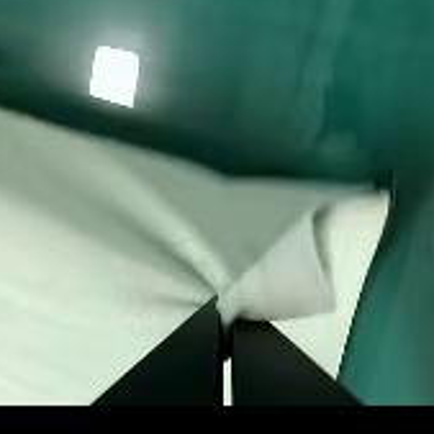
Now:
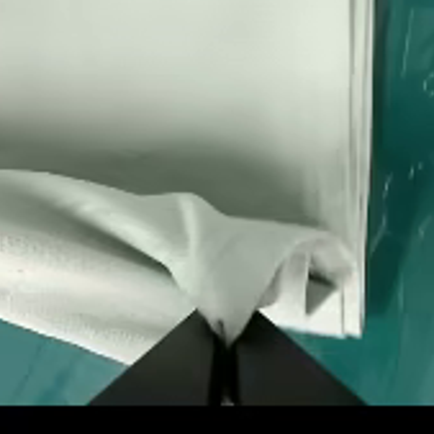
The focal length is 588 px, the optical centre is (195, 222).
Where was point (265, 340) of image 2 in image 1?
on the gripper
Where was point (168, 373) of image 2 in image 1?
on the gripper
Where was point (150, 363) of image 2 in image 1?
on the gripper
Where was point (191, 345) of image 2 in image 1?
on the gripper
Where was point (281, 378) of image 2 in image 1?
on the gripper
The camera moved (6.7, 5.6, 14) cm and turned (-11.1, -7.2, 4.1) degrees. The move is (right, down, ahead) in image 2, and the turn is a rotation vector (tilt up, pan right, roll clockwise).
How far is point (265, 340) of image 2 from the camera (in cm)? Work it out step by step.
Same point in image 1: it moves with the camera, so can't triangulate
Estimated depth ≈ 13.3 cm
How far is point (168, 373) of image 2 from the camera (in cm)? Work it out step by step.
Same point in image 1: it moves with the camera, so can't triangulate
Estimated depth ≈ 11.7 cm
